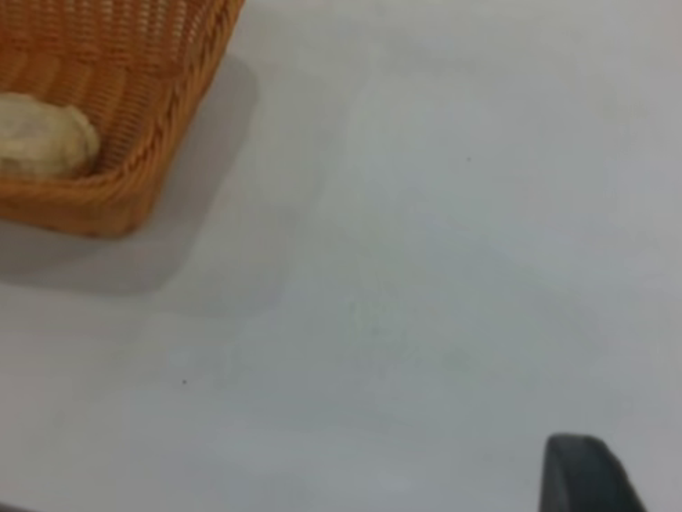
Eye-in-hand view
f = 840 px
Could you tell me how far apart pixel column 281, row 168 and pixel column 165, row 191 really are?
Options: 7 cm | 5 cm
7 cm

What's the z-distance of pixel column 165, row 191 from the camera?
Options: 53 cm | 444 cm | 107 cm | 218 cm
53 cm

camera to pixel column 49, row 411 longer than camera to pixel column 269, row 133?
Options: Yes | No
No

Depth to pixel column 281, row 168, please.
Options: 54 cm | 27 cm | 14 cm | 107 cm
54 cm

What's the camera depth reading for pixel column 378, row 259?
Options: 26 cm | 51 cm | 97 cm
51 cm

